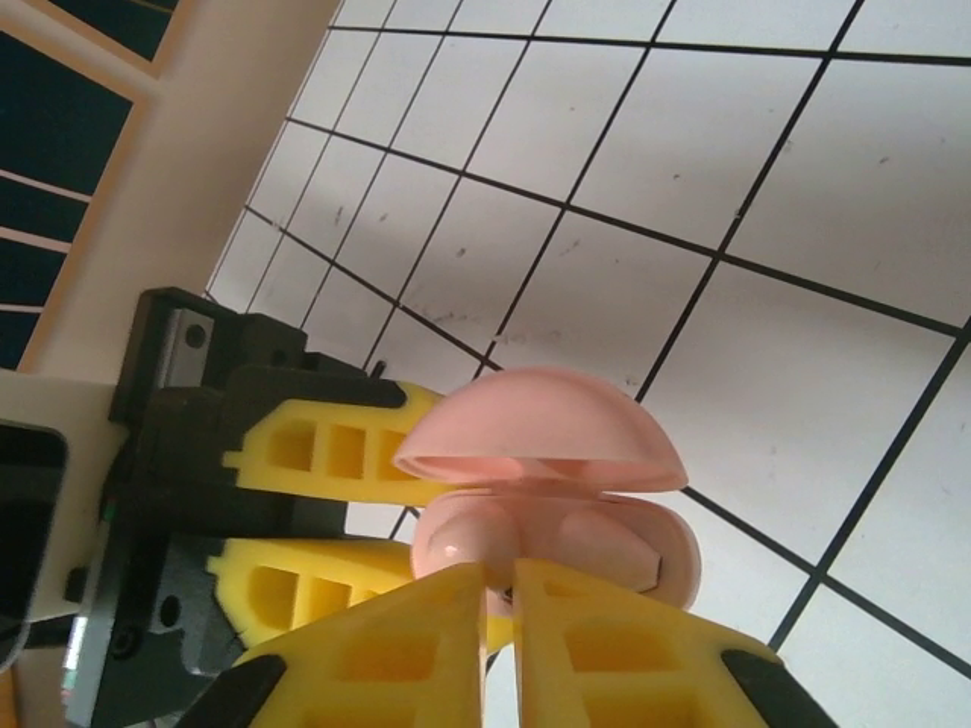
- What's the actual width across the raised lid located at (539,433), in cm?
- Maybe 1.9 centimeters.
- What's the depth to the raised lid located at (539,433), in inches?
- 3.5 inches, roughly.
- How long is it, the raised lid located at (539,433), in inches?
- Somewhere around 1.5 inches.
